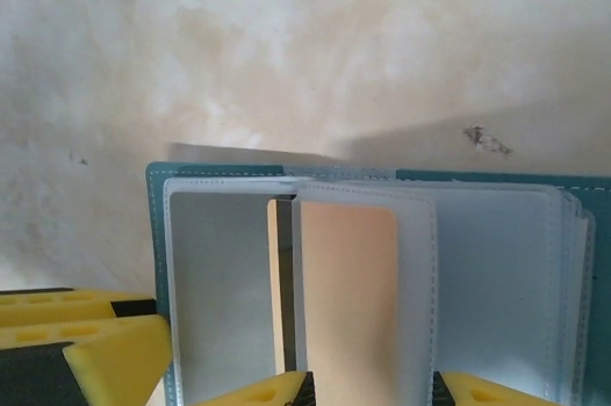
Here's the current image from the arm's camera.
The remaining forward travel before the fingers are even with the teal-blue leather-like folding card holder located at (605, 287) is 0.017 m.
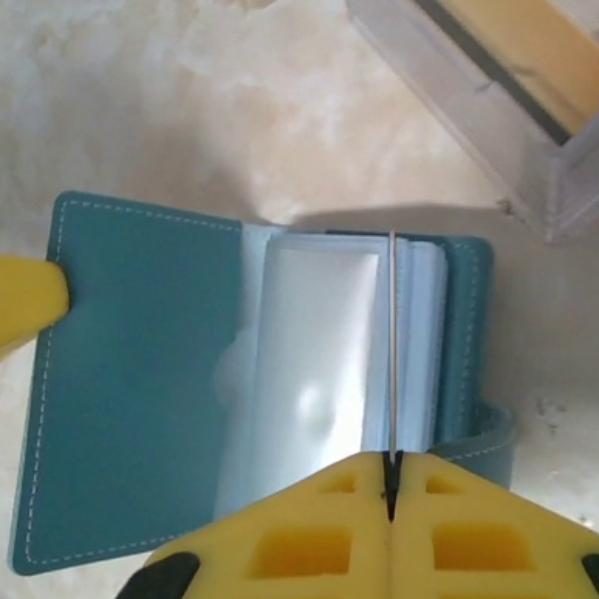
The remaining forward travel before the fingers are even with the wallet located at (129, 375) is 0.077 m.
